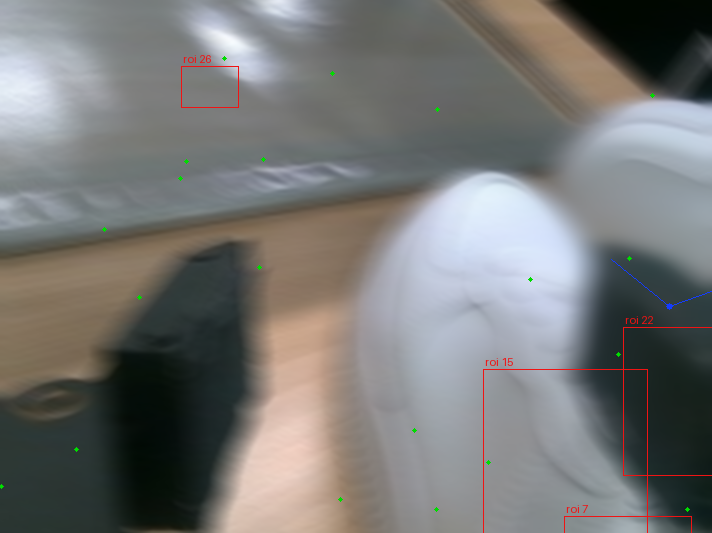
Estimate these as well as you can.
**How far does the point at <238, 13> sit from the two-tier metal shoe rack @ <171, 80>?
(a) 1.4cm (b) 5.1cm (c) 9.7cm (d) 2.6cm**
(c) 9.7cm

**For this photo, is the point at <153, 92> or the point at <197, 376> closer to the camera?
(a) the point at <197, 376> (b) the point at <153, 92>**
(a) the point at <197, 376>

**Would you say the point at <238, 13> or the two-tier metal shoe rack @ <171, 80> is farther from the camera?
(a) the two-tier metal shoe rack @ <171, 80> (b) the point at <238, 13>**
(b) the point at <238, 13>

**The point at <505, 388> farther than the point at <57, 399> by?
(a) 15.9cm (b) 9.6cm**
(b) 9.6cm

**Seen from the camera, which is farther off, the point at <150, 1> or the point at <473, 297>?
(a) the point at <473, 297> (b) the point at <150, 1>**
(b) the point at <150, 1>

